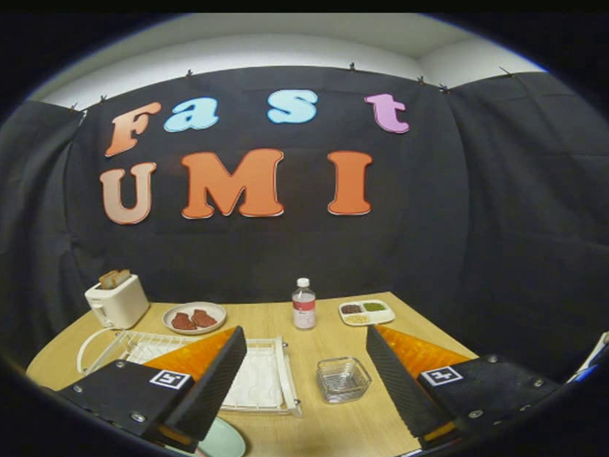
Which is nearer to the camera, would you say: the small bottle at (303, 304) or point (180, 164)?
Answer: The small bottle at (303, 304)
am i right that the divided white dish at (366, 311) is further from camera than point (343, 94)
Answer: No
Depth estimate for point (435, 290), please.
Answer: About 88.5 cm
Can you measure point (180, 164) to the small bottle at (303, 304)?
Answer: About 69.3 cm
